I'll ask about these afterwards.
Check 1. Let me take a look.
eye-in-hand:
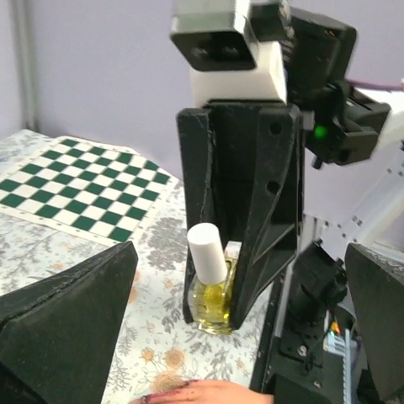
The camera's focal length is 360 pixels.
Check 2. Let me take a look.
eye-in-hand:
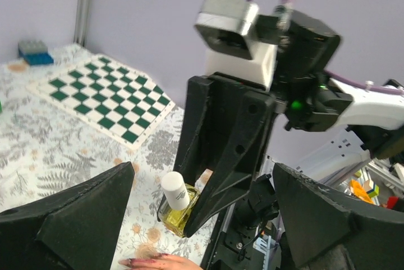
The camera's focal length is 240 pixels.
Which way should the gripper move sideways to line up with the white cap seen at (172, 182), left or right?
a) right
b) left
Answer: b
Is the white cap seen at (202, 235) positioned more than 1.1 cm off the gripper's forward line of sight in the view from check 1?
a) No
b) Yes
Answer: b
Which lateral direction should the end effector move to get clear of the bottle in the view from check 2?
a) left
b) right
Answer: b
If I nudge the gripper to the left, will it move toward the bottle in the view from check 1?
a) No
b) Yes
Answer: b
